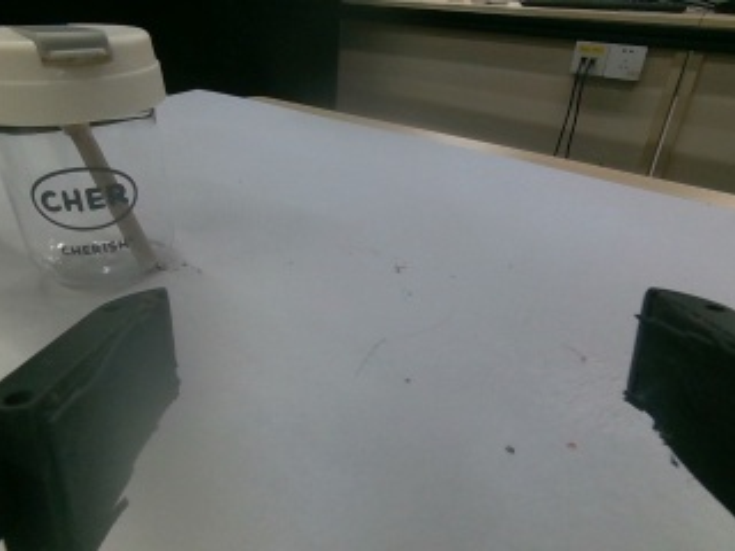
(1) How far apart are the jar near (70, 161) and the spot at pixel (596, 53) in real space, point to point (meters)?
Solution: Approximately 1.407 m.
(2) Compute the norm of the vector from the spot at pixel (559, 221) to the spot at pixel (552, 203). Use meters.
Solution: I'd say 0.032 m.
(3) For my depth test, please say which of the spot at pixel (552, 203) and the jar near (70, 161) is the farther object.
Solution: The spot at pixel (552, 203).
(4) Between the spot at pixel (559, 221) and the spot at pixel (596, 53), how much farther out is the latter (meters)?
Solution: I'd say 0.966 m.
